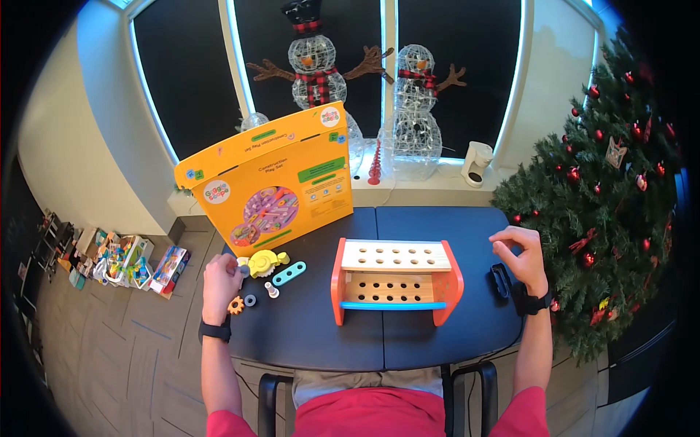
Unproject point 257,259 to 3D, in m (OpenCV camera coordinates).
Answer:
(-0.247, 0.095, 0.577)

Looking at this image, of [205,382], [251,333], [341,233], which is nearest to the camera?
[205,382]

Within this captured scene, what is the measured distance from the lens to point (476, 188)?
4.092 feet

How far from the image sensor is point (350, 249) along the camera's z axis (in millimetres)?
471

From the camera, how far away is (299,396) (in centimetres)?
43.5

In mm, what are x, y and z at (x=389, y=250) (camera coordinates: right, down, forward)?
(88, 56, 465)

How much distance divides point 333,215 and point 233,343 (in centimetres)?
46.9

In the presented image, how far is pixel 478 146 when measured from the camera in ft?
3.672

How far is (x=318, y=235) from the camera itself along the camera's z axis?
2.198ft

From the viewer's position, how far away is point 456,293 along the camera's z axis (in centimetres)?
37.2

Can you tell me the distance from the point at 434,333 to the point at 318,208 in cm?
45.5

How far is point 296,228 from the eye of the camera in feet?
2.096

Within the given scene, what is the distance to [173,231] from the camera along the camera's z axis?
4.579ft

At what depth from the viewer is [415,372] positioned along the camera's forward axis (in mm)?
462

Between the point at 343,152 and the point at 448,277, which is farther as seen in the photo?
the point at 343,152

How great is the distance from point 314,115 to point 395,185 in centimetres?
92.2

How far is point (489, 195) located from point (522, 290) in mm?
1131

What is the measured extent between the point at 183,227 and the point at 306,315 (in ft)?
5.338

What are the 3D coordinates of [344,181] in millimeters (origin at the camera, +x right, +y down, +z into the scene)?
(-8, -118, 610)

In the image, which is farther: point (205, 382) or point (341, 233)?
point (341, 233)

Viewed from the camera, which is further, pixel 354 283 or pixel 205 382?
pixel 354 283

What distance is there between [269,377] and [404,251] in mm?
434

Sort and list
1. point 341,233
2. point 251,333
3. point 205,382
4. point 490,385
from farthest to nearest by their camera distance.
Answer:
point 341,233 → point 251,333 → point 490,385 → point 205,382
